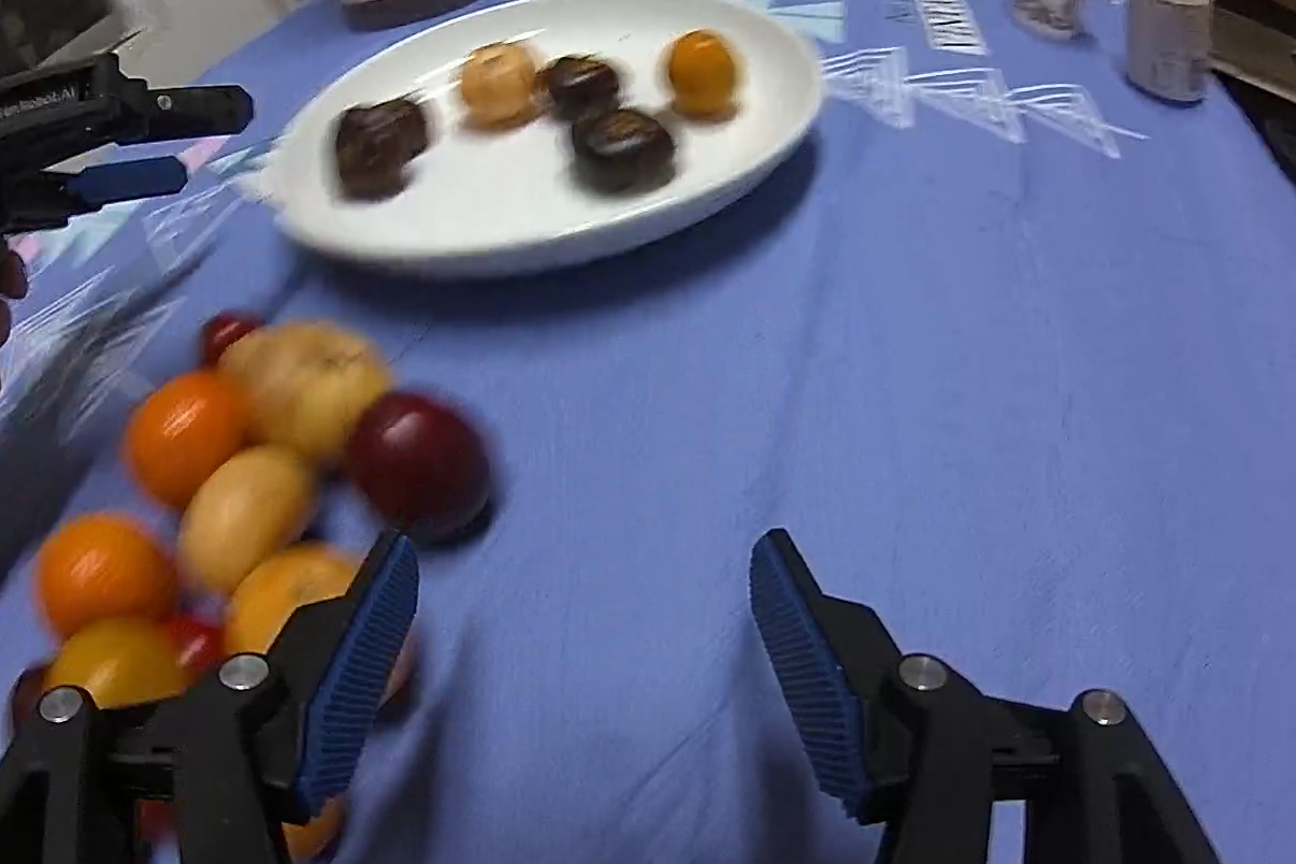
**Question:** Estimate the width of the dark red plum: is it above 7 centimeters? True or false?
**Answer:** False.

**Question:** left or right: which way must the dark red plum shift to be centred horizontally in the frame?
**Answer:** Right.

